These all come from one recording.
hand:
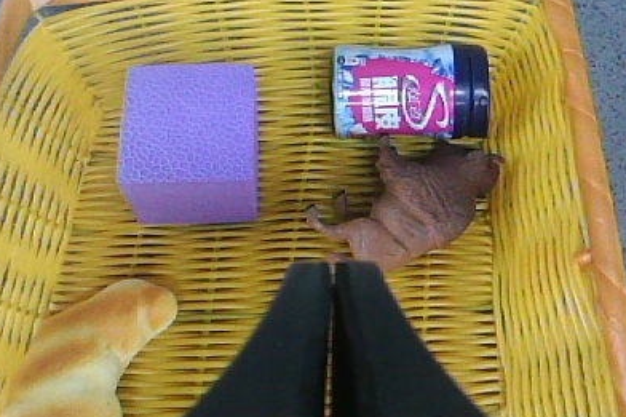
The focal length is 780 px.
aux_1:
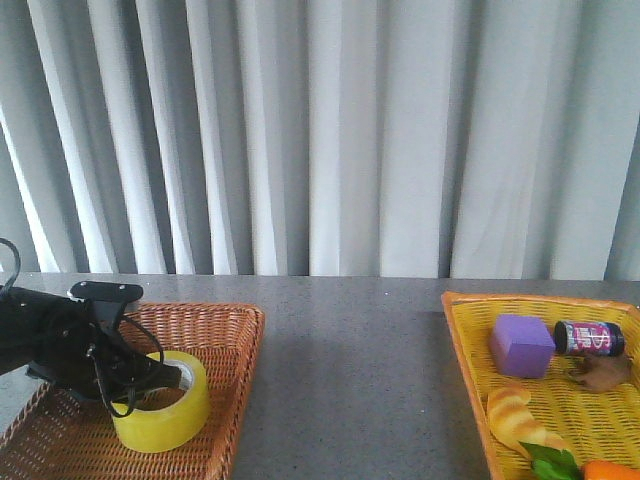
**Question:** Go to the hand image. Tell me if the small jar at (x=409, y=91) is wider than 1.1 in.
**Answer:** yes

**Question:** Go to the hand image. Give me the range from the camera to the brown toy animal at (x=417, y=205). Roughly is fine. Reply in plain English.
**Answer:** I'd estimate 15 in.

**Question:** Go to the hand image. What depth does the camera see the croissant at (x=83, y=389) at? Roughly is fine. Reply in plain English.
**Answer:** Roughly 13 in.

